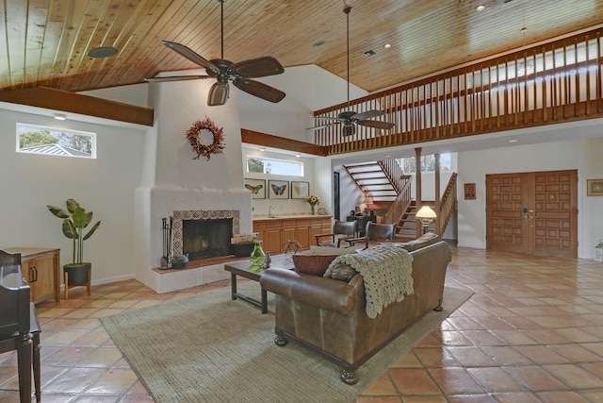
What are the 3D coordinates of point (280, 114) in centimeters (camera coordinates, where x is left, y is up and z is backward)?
(57, 231, -769)

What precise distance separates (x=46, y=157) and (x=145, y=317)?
9.28 feet

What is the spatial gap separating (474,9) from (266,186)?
533cm

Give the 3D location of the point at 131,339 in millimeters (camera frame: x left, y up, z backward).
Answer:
(1592, -1287, -2697)

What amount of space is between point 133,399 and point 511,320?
358 cm

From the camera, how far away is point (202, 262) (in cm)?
473

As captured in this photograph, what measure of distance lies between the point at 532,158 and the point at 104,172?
8.94 meters

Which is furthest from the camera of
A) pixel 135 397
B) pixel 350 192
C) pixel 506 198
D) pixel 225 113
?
pixel 350 192

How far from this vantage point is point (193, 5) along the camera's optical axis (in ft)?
9.29

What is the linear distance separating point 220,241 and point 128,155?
2116mm

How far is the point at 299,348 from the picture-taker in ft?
8.25

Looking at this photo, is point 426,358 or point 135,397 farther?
point 426,358

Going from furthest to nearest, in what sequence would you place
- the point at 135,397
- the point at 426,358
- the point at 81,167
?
the point at 81,167
the point at 426,358
the point at 135,397

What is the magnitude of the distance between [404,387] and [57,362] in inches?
106

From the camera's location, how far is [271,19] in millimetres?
3557

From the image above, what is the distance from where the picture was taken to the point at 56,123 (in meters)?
4.19

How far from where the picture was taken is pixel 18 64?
296 cm

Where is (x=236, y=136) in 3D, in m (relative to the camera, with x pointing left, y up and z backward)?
(1.22, 1.21, -5.35)

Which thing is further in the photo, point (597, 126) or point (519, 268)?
point (519, 268)

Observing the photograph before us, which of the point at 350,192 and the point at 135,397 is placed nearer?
the point at 135,397

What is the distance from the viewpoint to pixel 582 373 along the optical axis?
2.15 m

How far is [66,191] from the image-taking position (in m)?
4.26

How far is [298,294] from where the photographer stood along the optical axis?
7.35 ft
